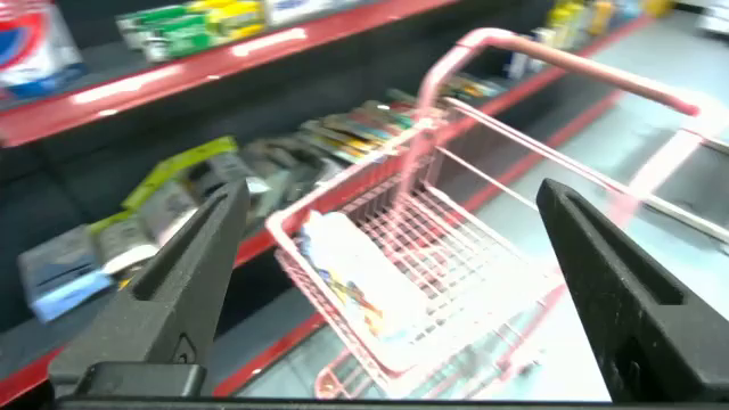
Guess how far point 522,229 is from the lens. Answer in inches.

58.1 inches

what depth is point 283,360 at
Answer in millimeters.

1154 millimeters

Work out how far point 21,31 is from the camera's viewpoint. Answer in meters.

0.451 meters

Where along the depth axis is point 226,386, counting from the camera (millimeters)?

1022 millimeters

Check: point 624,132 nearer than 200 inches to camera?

yes

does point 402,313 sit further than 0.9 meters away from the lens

no

